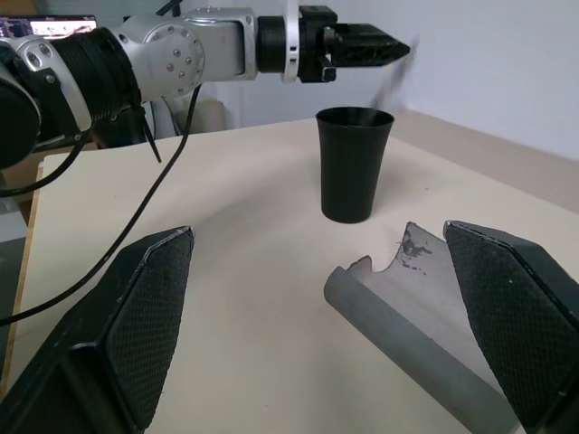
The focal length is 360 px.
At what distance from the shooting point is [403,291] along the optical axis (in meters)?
0.31

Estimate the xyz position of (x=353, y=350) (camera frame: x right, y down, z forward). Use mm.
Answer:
(49, 96, 257)

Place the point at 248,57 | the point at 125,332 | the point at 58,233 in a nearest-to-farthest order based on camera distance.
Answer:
the point at 125,332 < the point at 248,57 < the point at 58,233

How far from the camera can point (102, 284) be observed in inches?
2.61

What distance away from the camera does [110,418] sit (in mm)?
60

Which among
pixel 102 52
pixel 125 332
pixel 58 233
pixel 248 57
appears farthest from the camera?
pixel 58 233

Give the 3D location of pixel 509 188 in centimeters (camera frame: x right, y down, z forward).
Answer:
(30.7, -4.0, 48.4)

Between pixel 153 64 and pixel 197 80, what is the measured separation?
0.134 feet

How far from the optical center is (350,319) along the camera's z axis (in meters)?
0.28

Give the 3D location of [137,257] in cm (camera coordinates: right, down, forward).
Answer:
(-3.0, 0.8, 7.3)

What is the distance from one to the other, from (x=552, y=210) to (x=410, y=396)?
0.35 meters

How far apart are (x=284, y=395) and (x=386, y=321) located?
8.6 cm

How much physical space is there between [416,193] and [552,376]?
42.9 centimetres

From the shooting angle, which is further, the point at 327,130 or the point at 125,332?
the point at 327,130

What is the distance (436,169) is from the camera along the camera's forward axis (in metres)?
0.54

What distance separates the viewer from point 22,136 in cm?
20.9

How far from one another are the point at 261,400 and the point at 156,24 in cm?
27.0

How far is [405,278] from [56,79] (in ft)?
1.01

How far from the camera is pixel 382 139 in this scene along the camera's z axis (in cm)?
35.7

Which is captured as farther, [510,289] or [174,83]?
[174,83]

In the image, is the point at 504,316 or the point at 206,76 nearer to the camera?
the point at 504,316

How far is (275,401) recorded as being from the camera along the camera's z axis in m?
0.22

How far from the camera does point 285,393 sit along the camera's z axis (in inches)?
8.90
